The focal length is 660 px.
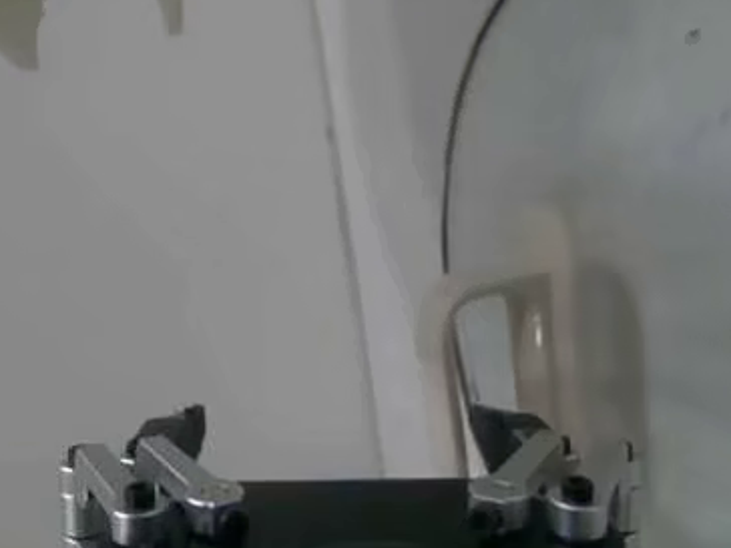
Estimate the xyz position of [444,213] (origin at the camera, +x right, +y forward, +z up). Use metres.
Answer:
(0.041, 0.360, 0.033)

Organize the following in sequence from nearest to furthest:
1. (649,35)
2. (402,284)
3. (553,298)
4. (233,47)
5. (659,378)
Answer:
1. (649,35)
2. (659,378)
3. (553,298)
4. (402,284)
5. (233,47)

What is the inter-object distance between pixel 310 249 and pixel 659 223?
401 millimetres

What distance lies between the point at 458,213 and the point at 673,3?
0.555 feet

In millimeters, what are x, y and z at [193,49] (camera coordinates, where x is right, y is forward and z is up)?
(-144, 535, 187)

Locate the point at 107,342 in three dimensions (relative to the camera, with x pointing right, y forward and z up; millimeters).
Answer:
(-217, 537, -57)

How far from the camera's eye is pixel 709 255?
0.619 ft

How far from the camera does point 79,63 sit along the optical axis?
1.670 feet

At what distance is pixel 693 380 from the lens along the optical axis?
8.02 inches

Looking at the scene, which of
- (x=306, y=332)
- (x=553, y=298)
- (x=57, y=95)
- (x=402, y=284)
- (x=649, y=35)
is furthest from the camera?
(x=306, y=332)

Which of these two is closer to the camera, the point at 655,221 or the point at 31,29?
the point at 655,221

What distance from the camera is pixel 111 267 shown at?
532mm

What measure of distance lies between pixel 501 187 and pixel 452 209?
5.8 centimetres

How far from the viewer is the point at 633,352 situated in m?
0.23

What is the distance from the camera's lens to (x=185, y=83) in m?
0.54

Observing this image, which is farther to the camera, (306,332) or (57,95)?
(306,332)

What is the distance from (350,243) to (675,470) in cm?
39.0

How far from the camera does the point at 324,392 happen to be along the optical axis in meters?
0.60

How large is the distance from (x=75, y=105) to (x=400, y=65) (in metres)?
0.28

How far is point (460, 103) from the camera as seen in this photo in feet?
1.04

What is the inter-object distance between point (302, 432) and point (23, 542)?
0.25 m

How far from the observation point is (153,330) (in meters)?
0.55

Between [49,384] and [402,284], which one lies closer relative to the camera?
[402,284]
